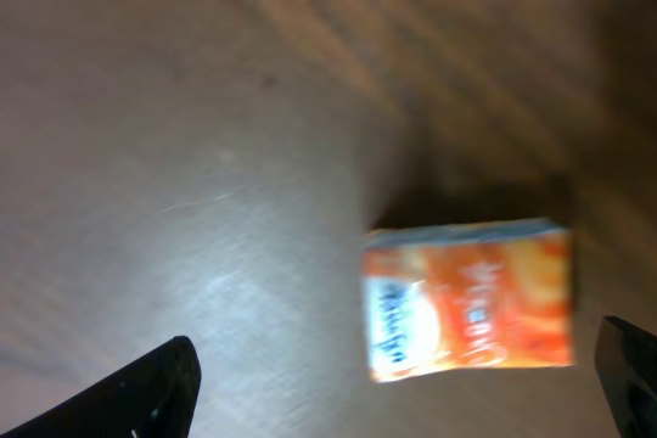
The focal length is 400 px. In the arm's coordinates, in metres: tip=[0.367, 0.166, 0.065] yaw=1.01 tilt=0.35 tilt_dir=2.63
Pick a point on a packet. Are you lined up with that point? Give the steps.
Packet: pixel (466, 297)
Going straight down, the gripper lands at: (388, 307)
Offset right in the image: about 0.027 m
Offset up in the image: about 0.005 m
Image right, in the arm's axes = (cos(yaw), sin(yaw)) = (cos(1.01), sin(1.01)) = (0.532, 0.847)
Image up, in the arm's axes = (-sin(yaw), cos(yaw)) = (-0.847, 0.532)
Move = offset right * image right + offset up * image up = 0.027 * (0.532, 0.847) + 0.005 * (-0.847, 0.532) = (0.010, 0.026) m
New position = tip + move = (0.367, 0.166) + (0.010, 0.026) = (0.377, 0.192) m
Distance to move = sqrt(0.010^2 + 0.026^2) = 0.028 m
Lined up (within 0.02 m)? 0.028 >= 0.02, so no
